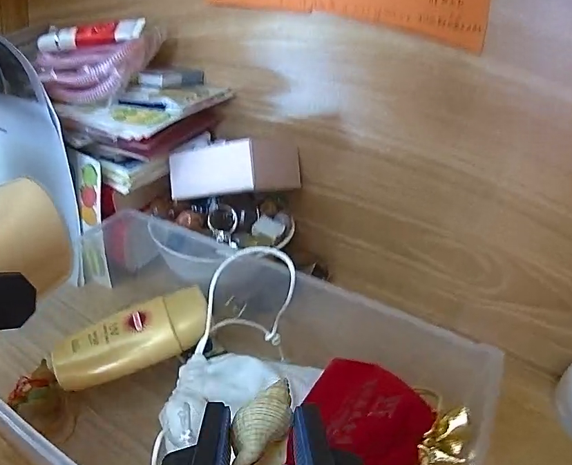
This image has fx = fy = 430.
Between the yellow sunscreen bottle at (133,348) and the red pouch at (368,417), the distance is 14 centimeters.
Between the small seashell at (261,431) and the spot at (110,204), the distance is 23 centimeters.
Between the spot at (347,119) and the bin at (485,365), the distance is 19 centimeters.
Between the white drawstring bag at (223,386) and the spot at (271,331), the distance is 6 centimeters.
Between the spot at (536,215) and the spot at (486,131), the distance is 7 centimeters.
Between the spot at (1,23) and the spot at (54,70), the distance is 20 centimeters.
